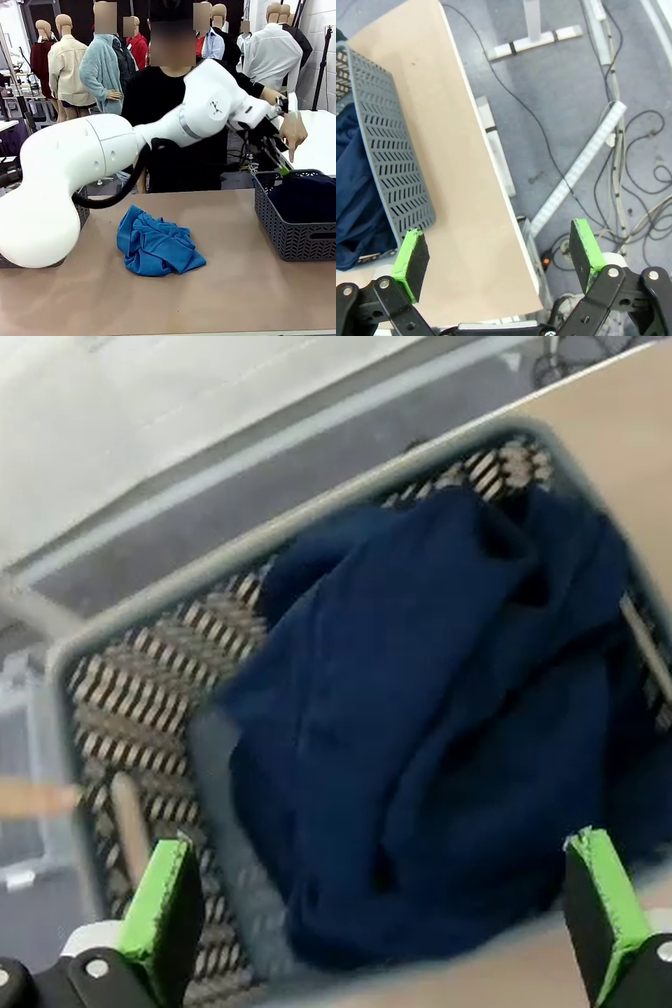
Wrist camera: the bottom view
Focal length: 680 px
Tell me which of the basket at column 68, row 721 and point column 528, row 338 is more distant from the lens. Point column 528, row 338.
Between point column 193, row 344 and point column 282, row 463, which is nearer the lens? Point column 193, row 344, I think.
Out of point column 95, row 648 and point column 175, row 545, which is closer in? Pretty sure it's point column 95, row 648.
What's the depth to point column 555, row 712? About 23 centimeters from the camera.
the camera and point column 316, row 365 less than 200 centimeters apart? Yes
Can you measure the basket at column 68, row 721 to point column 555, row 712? Close to 26 centimeters.
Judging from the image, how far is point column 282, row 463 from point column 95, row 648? About 141 centimeters, straight-line.
